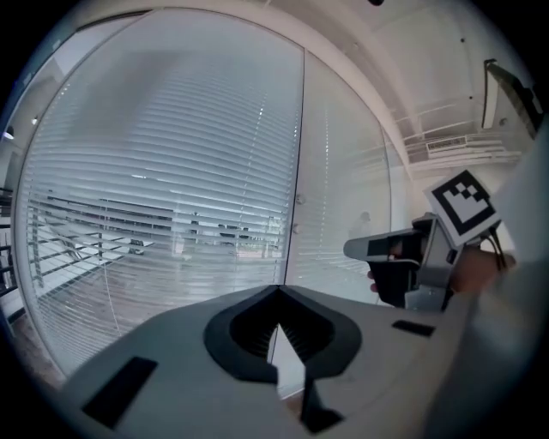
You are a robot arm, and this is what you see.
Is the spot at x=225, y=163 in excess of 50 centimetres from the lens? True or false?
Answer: false
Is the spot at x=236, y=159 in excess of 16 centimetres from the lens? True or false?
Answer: true
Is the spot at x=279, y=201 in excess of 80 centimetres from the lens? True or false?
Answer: false
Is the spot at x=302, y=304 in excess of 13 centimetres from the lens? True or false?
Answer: false
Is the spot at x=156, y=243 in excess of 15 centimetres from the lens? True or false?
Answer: true
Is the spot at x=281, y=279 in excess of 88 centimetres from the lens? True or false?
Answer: false
